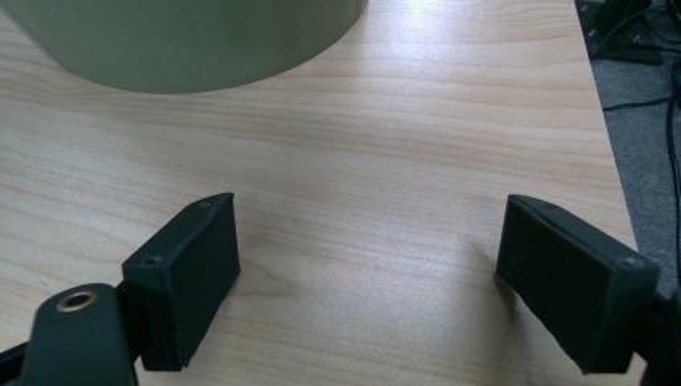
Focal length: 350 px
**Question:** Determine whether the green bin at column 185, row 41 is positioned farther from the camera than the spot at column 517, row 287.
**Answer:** Yes

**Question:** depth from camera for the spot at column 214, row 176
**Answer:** 12.0 centimetres

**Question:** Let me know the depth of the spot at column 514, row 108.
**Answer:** 13.6 centimetres

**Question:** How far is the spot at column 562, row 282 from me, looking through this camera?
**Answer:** 7.0 centimetres

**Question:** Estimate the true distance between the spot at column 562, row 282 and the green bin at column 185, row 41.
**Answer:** 12.9 centimetres

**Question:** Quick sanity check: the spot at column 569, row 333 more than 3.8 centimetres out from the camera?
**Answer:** Yes

